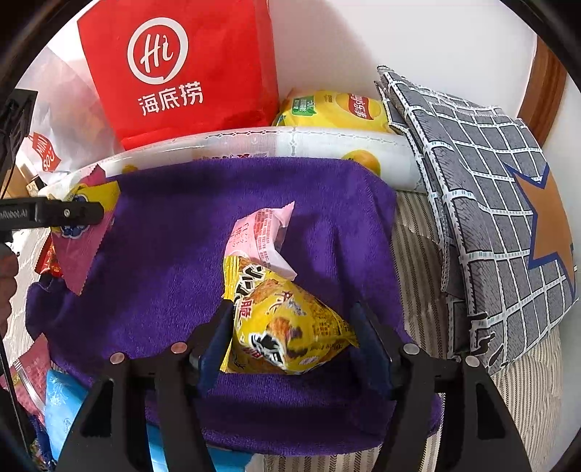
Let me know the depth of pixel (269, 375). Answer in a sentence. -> The depth is 4.6 inches.
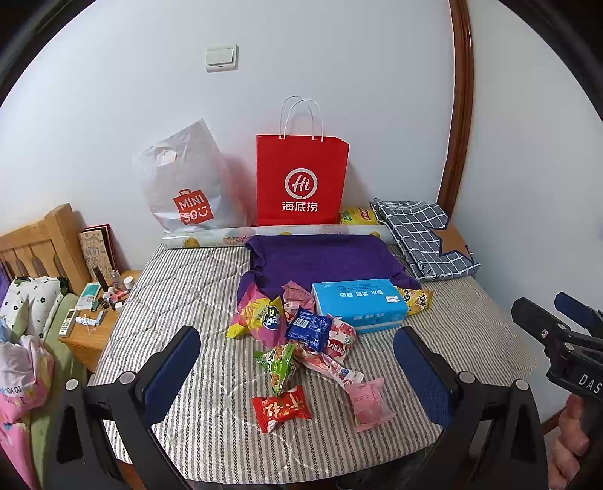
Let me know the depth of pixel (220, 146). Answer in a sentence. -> The depth is 23.0 inches.
